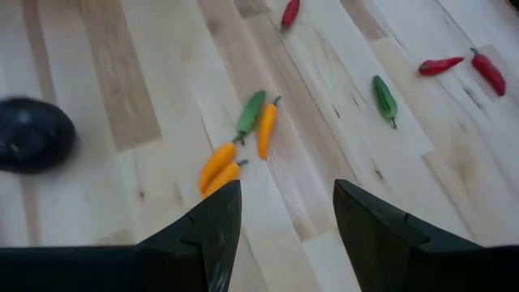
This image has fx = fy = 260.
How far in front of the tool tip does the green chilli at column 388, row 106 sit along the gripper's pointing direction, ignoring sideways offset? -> About 7.2 inches
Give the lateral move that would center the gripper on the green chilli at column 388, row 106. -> Right 4.8 inches
